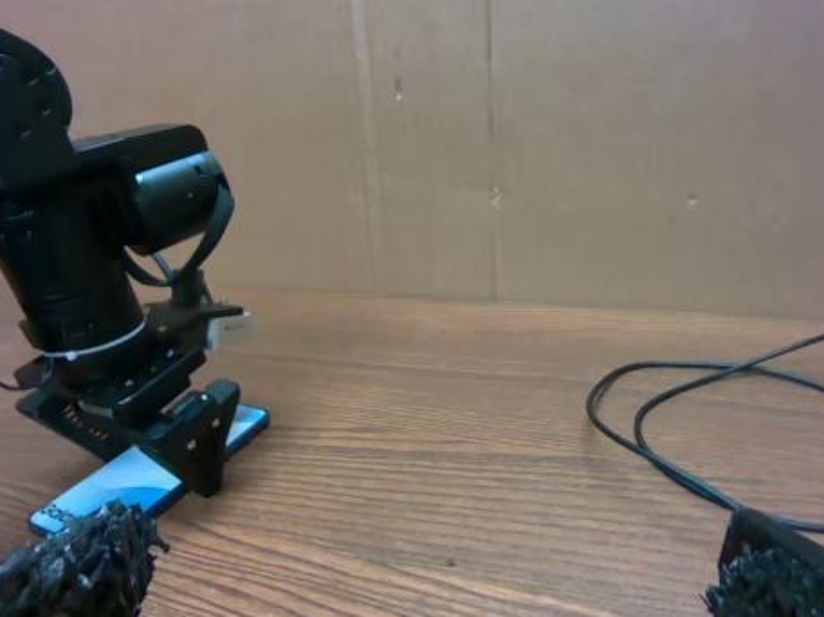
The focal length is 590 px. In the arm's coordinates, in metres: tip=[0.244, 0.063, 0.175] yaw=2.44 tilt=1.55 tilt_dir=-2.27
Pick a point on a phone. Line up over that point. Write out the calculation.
Phone: pixel (130, 480)
Where the gripper would land: below the image
Offset right in the image ≈ -0.221 m
Offset up in the image ≈ 0.234 m
Image right, in the arm's axes = (cos(yaw), sin(yaw)) = (cos(2.44), sin(2.44)) = (-0.764, 0.645)
Image up, in the arm's axes = (-sin(yaw), cos(yaw)) = (-0.645, -0.764)
Move = offset right × image right + offset up × image up = -0.221 × (-0.764, 0.645) + 0.234 × (-0.645, -0.764) = (0.018, -0.321) m
New position = tip + move = (0.244, 0.063) + (0.018, -0.321) = (0.262, -0.258) m
Distance to move = √(0.018² + (-0.321)²) = 0.322 m
Lined up to begin with (within 0.02 m)? 0.322 ≥ 0.02, so no
